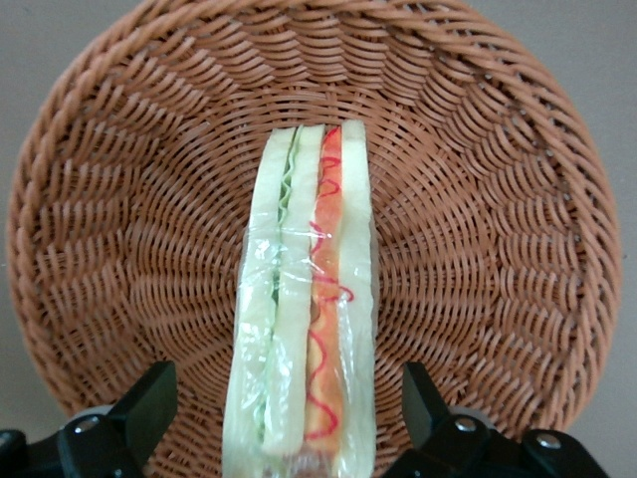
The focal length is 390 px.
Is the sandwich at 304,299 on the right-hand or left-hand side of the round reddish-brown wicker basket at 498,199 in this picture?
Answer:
left
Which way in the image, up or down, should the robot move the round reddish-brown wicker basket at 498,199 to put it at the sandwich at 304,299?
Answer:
down
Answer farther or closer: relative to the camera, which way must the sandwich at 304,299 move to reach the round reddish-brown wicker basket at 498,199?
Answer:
farther
